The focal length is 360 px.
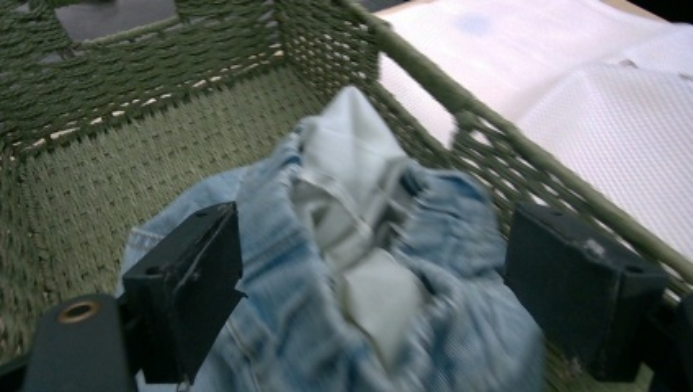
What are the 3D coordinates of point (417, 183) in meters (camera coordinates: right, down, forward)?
(0.043, -0.008, 0.217)

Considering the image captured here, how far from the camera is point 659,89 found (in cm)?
31.0

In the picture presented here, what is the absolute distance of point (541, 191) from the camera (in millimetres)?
198

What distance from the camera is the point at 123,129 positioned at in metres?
0.32

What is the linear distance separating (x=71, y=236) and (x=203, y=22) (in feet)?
0.69

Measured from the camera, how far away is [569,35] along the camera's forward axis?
0.43 m

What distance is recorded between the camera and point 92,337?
5.6 cm

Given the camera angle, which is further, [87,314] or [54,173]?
[54,173]

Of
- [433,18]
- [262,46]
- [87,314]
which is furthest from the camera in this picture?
[433,18]

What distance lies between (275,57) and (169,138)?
0.14 m

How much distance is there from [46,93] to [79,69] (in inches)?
1.30

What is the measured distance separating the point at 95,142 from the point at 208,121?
9.8cm

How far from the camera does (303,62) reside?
0.35 metres

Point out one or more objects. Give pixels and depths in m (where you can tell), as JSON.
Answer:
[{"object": "crumpled light-blue denim garment", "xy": [360, 270]}, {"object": "woven floor", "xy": [123, 172], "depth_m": 0.299}]

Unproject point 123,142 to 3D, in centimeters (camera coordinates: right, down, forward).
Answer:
(-19.9, -4.8, 31.4)

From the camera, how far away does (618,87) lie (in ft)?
1.05

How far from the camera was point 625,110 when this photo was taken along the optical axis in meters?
0.32

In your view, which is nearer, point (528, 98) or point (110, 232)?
point (110, 232)
